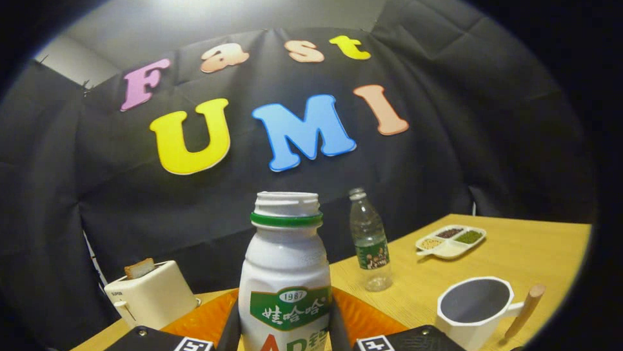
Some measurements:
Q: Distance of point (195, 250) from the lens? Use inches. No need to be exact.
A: Approx. 25 in
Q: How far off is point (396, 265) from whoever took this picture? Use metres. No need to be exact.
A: Approx. 0.43 m
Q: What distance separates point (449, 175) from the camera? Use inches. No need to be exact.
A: Approx. 35 in
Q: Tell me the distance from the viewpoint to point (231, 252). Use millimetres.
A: Approx. 656 mm
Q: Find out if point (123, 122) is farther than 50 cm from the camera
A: Yes
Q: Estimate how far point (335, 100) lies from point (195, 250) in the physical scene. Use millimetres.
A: Approx. 885 mm
